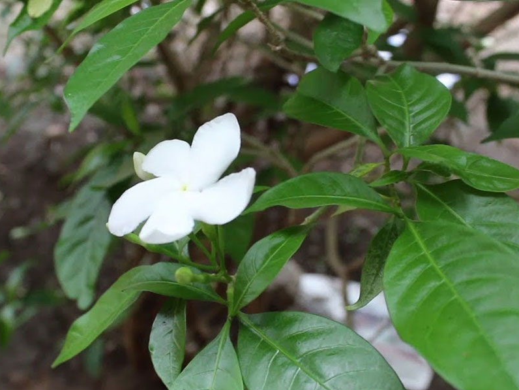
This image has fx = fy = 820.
camera to the white flower distance pls
A: 425 mm B: 119 mm C: 804 mm D: 225 mm
D
Could you estimate how far the point at 308,362 is from the camera?
A: 227 mm B: 402 mm
A
what depth is the flower petal seen at 213,151 at
A: 809 mm B: 428 mm C: 227 mm
C
Give me the depth of the point at 125,38.
A: 498 mm B: 234 mm
B
